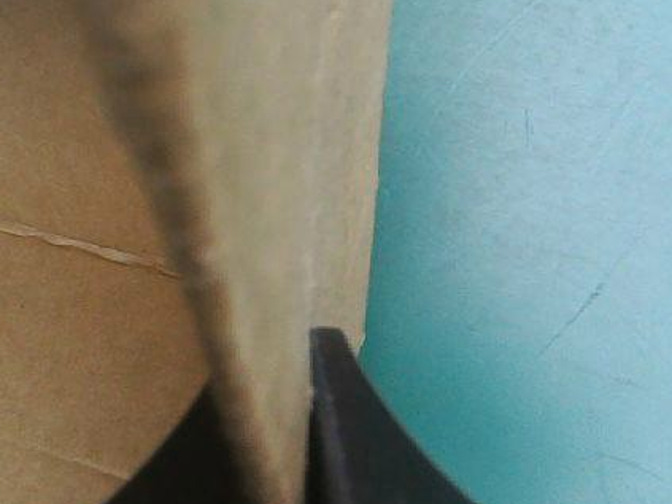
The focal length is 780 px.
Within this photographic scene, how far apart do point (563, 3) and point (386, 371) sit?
12.6 cm

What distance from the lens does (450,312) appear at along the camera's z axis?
0.24 m

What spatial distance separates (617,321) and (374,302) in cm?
6.9

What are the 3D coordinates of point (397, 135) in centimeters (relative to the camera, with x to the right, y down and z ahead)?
(2.0, -3.7, 24.9)

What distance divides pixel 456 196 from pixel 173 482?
0.18 meters

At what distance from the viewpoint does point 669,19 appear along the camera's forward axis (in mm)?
239

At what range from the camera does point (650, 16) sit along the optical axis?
240 mm

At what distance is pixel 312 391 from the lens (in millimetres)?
101

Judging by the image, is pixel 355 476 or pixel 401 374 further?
pixel 401 374

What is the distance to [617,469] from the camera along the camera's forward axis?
23.2 centimetres

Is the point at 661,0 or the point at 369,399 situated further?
the point at 661,0

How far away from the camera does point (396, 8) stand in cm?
25.2

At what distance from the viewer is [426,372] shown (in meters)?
0.24

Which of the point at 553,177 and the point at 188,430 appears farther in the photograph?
the point at 553,177

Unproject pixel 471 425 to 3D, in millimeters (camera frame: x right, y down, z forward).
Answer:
(39, 50, 240)

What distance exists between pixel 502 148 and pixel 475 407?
0.256ft

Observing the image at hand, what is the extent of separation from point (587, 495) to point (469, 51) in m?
0.13

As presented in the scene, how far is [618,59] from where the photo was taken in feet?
0.79

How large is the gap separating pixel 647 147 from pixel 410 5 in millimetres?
84

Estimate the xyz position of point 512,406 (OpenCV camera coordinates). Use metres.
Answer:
(0.051, 0.044, 0.238)

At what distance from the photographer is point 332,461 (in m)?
0.09
